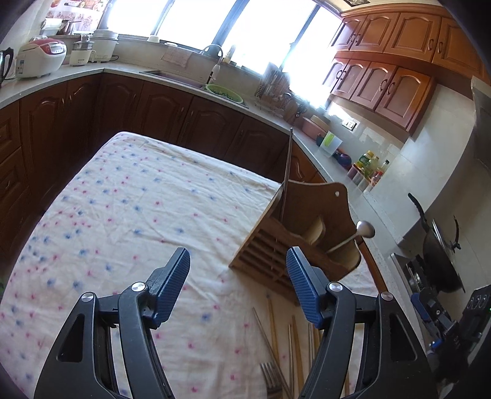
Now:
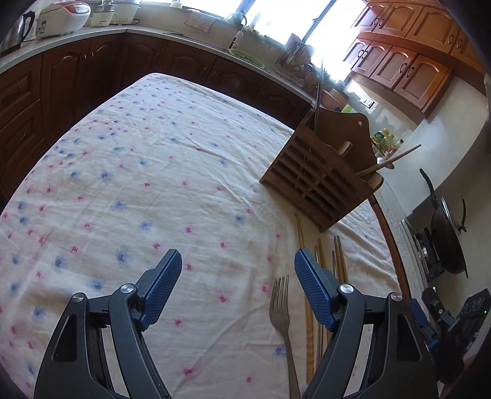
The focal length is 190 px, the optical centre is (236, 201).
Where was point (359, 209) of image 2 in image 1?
hidden
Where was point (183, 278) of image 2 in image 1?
hidden
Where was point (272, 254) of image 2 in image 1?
[240, 345]
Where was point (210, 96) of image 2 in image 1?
[179, 158]
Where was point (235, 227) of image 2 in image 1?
[202, 327]
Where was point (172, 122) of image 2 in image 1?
[135, 207]
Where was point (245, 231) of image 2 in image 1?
[212, 329]
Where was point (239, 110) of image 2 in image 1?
[210, 172]
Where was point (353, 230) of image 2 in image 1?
hidden
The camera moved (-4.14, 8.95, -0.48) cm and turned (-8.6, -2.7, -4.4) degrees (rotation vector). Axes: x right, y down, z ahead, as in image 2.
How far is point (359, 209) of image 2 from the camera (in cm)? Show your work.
Same point in image 1: hidden, so can't triangulate
Depth: about 45.0 cm
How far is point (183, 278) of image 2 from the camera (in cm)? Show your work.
Same point in image 1: hidden, so can't triangulate
Depth: about 15.6 cm
